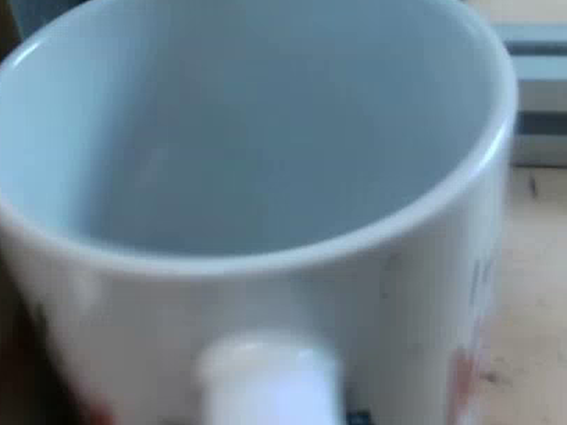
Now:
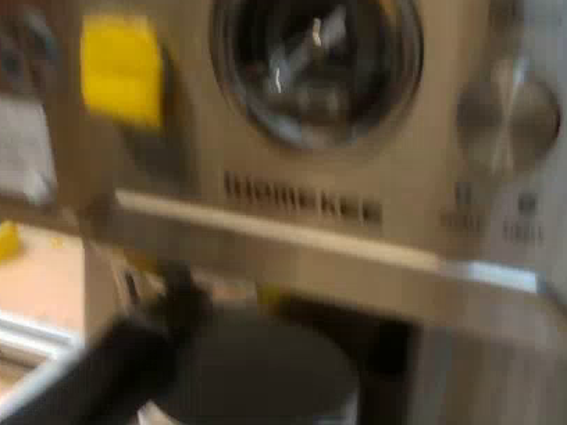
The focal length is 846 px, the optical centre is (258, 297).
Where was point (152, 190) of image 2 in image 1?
out of view
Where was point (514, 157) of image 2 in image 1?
out of view
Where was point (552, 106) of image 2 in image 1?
out of view
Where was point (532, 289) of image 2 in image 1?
out of view
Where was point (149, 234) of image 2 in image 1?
out of view
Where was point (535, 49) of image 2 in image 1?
out of view
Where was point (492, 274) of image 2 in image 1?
out of view
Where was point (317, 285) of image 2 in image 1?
out of view
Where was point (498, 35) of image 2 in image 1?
out of view
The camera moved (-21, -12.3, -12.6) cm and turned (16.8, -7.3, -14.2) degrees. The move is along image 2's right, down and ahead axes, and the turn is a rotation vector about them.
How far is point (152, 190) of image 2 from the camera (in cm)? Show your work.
Same point in image 1: out of view, so can't triangulate
Depth ≈ 22.2 cm
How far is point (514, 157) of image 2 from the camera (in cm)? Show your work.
Same point in image 1: out of view, so can't triangulate
Depth ≈ 17.9 cm
